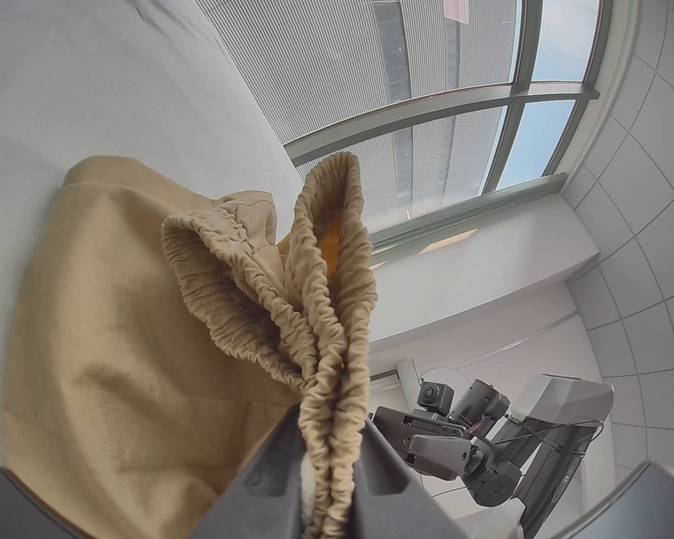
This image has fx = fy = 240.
Q1. Tell me which of the surface at column 450, row 244 and the surface at column 296, row 93 sits nearer to the lens.
A1. the surface at column 296, row 93

Q2. How far does the surface at column 450, row 244 sit from the surface at column 465, row 192? A rough figure will do.
A2. 0.5 m

Q3. What distance is the surface at column 396, row 371 from the camera at? A rough figure will do.
A3. 2.1 m

Q4. How far off is the surface at column 401, row 352 from whoever took this picture? A rough figure will do.
A4. 2.2 m

Q5. is the surface at column 465, row 192 closer than 1.3 m to the camera
A5. no

Q6. depth of the surface at column 459, row 315
A rough figure will do.
A6. 1.9 m

Q7. Tell me the distance from the viewpoint to the surface at column 509, row 197. A rough figure will do.
A7. 1.9 m

Q8. Now find how far the surface at column 401, row 352 is from the surface at column 459, row 315. A rough figure will do.
A8. 0.7 m

